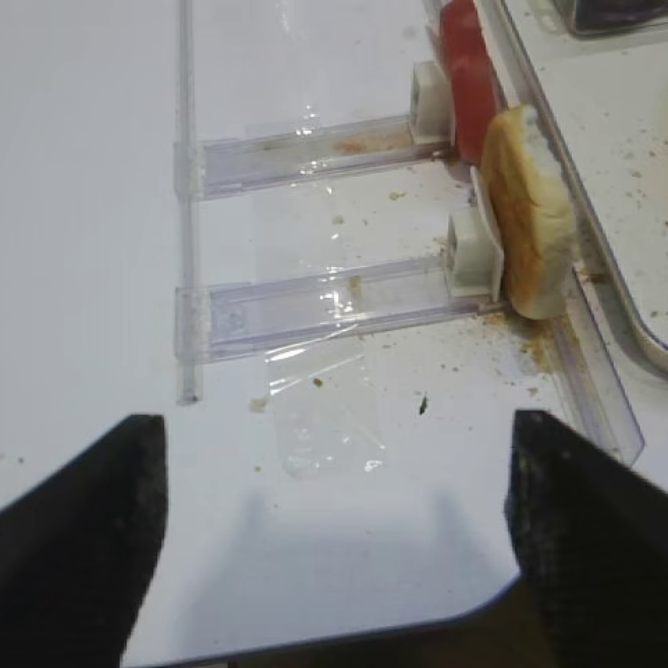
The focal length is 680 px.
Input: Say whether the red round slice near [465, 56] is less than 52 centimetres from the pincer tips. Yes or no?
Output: Yes.
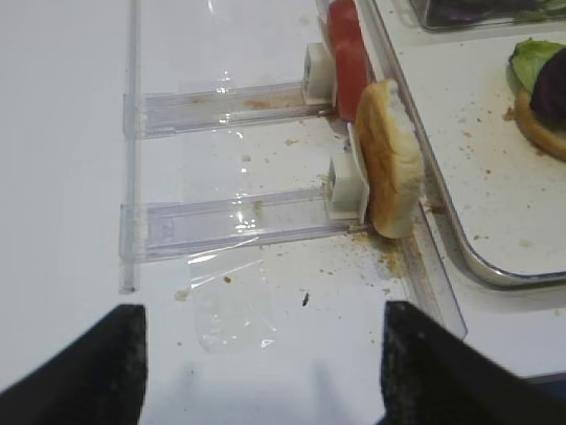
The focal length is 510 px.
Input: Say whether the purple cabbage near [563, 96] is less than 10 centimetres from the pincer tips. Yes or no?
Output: No.
